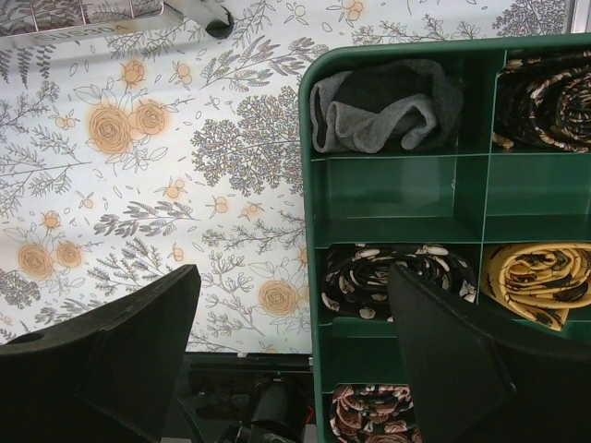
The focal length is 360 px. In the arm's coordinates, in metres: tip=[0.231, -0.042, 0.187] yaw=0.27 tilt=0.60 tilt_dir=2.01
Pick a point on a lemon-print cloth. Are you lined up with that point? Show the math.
Lemon-print cloth: pixel (540, 281)
Spot straight below the gripper: (311, 216)
Gap right in the picture ≈ 0.170 m
Gap up in the picture ≈ -0.056 m
Picture right, in the arm's axes = (cos(yaw), sin(yaw)) = (cos(0.27), sin(0.27)) = (0.964, 0.267)
Picture up, in the arm's axes = (-sin(yaw), cos(yaw)) = (-0.267, 0.964)
Move = gap right × picture right + gap up × picture up = 0.170 × (0.964, 0.267) + (-0.056) × (-0.267, 0.964) = (0.179, -0.009) m
Target = tip + move = (0.231, -0.042) + (0.179, -0.009) = (0.410, -0.051) m
Length of the move = √(0.179² + (-0.009)²) = 0.179 m
Lined up (within 0.02 m)? 0.179 ≥ 0.02, so no
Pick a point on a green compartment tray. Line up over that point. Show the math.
Green compartment tray: pixel (466, 196)
Spot straight below the gripper: (311, 216)
Gap right in the picture ≈ 0.113 m
Gap up in the picture ≈ 0.005 m
Picture right, in the arm's axes = (cos(yaw), sin(yaw)) = (cos(0.27), sin(0.27)) = (0.964, 0.267)
Picture up, in the arm's axes = (-sin(yaw), cos(yaw)) = (-0.267, 0.964)
Move = gap right × picture right + gap up × picture up = 0.113 × (0.964, 0.267) + 0.005 × (-0.267, 0.964) = (0.108, 0.035) m
Target = tip + move = (0.231, -0.042) + (0.108, 0.035) = (0.339, -0.007) m
Length of the move = √(0.108² + 0.035²) = 0.114 m
Lined up before the move (within 0.02 m)? 0.114 ≥ 0.02, so no
